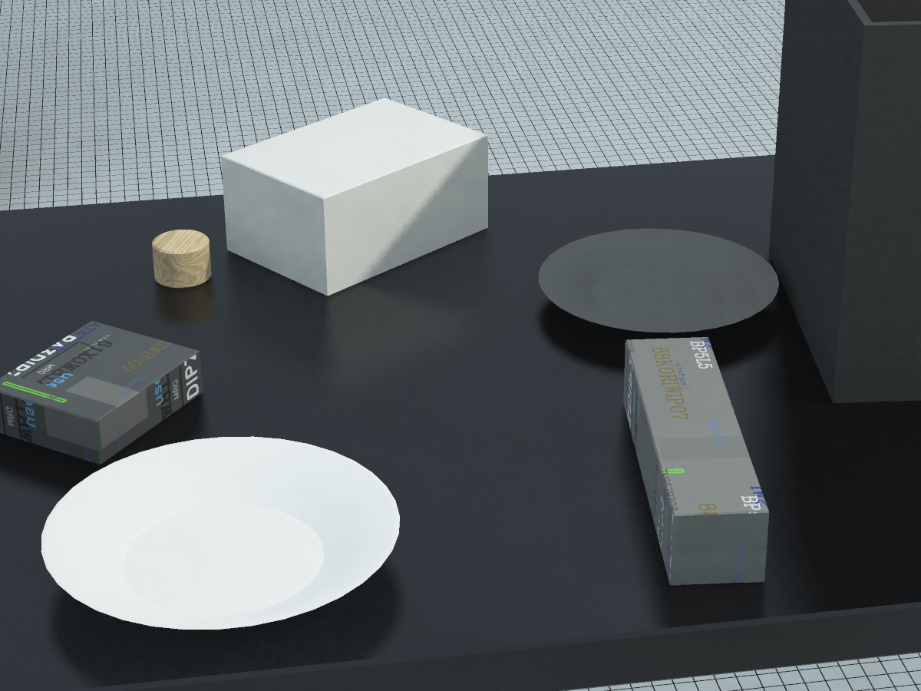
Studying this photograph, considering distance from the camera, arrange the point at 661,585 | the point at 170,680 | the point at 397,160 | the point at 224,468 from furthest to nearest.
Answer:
the point at 397,160 > the point at 224,468 > the point at 661,585 > the point at 170,680

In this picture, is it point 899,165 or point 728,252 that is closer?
point 899,165

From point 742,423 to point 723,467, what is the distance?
12.4 cm

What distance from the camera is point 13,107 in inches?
141.16

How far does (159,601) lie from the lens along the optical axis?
1.00 m

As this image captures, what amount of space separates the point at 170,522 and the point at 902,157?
1.396 feet

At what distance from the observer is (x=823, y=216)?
1.18 m

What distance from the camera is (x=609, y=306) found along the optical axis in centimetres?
126.9

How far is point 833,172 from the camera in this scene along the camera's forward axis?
1151 millimetres

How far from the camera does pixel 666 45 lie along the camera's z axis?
3.83 m

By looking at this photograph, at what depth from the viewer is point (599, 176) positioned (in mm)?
1457

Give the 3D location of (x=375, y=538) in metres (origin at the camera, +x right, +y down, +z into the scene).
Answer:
(-0.041, 0.094, 1.018)

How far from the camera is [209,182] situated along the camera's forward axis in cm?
328.7

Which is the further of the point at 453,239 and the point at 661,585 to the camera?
the point at 453,239

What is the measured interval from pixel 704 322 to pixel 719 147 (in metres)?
2.20

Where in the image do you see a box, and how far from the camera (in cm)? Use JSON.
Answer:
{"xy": [355, 194], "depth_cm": 128.2}

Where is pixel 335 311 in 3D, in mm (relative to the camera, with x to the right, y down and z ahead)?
(-76, -21, 1276)

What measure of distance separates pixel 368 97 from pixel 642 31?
0.60 metres
